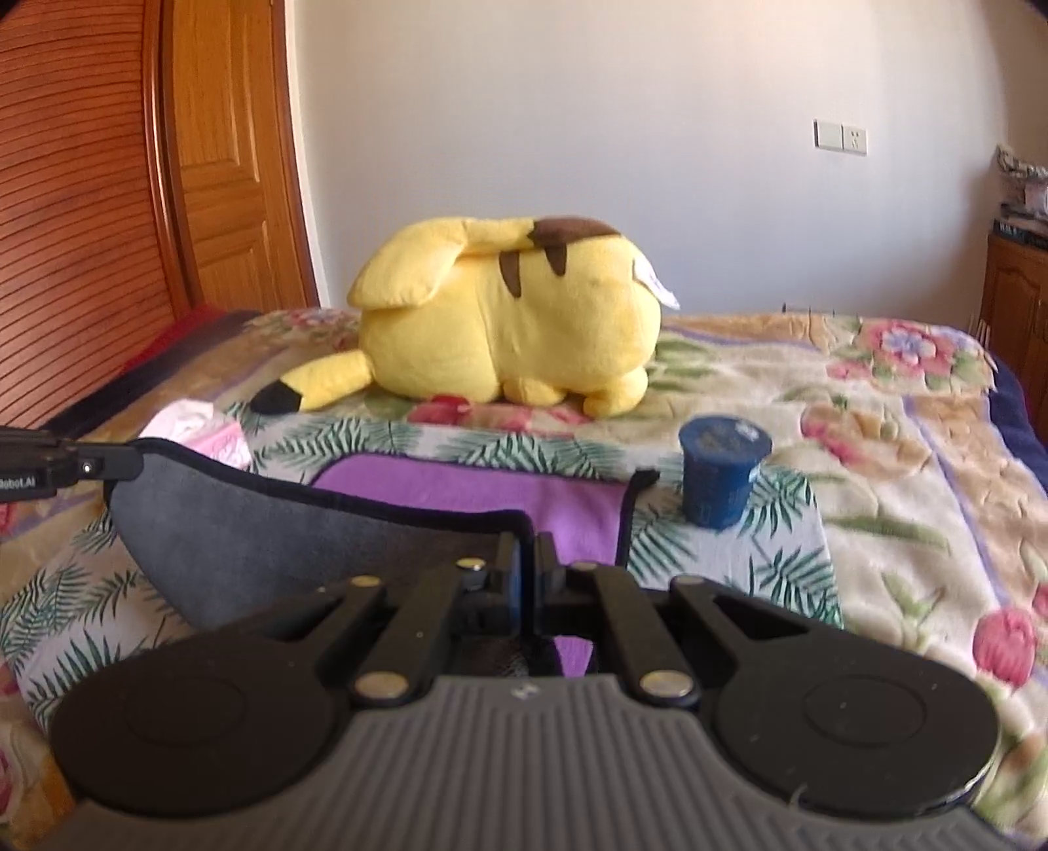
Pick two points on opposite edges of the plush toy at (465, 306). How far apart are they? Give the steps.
Actual size ~ 21.5 cm
Endpoints: (464, 398), (466, 218)
Apparent size = sqrt((466 - 464)**2 + (398 - 218)**2) = 180 px
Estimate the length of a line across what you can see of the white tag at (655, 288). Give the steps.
Actual size ~ 6.4 cm
Endpoints: (634, 260), (669, 307)
Apparent size = sqrt((669 - 634)**2 + (307 - 260)**2) = 59 px
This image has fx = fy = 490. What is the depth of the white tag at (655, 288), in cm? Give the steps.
Distance from the camera = focal length * actual size / apparent size = 490 * 6.4 / 59 = 53.2 cm
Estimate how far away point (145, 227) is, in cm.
65.7
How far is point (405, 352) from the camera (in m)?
0.550
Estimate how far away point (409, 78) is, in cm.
129.5
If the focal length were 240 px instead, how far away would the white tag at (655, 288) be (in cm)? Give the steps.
Distance from the camera = focal length * actual size / apparent size = 240 * 6.4 / 59 = 26.0 cm
